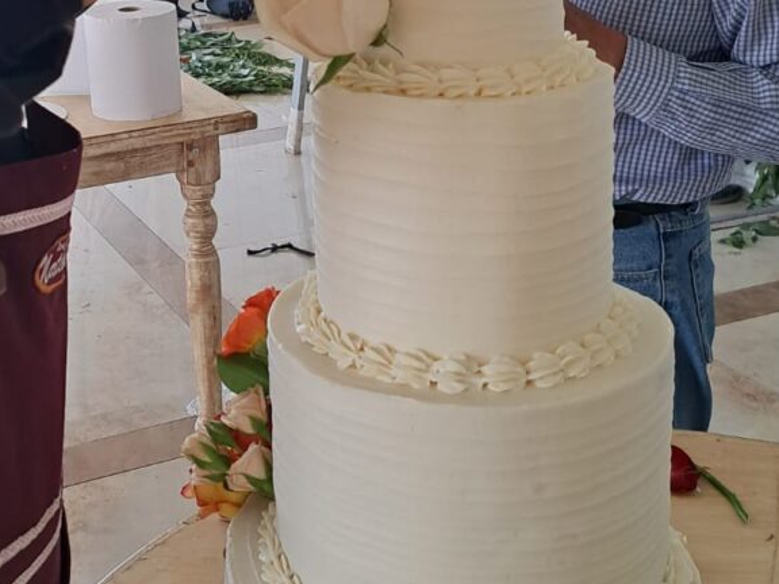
Tell me if the paper towel roll at (133,60) would slide into a 0.11 metres opening without touching the sides. (yes/no)
No.
From where this photo was taken, how far away is the paper towel roll at (133,60), in m? Leave out the unit.
2.44
